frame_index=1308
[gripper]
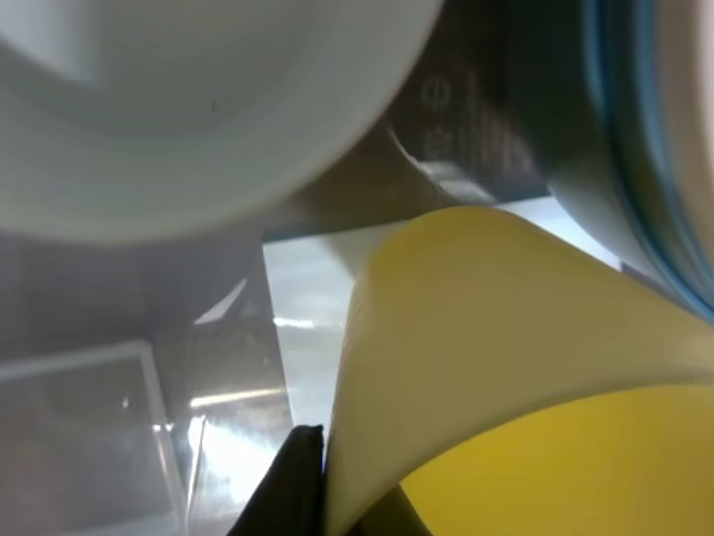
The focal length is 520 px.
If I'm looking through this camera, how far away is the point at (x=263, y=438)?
About 7.1 inches.

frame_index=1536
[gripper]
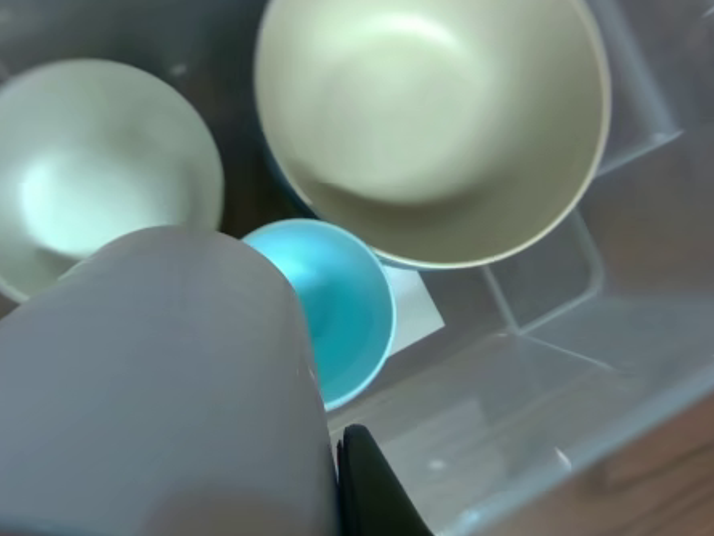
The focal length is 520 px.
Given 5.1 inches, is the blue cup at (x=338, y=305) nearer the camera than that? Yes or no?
No.

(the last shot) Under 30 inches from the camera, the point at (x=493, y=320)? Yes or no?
Yes.

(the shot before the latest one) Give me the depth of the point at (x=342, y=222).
About 6.5 inches.

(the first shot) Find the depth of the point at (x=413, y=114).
About 6.4 inches.

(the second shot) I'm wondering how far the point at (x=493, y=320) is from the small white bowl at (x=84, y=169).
About 10.1 inches.

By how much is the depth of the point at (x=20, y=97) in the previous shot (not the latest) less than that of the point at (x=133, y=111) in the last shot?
5.3 inches.

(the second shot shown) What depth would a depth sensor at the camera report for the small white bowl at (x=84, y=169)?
About 10.5 inches.

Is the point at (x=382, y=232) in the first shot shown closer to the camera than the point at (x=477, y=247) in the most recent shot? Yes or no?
Yes.

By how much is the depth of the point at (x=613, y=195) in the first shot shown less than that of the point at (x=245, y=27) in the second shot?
8.1 inches.

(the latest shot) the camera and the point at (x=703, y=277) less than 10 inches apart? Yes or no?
No.

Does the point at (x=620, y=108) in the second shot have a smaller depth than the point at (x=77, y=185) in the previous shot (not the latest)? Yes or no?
No.

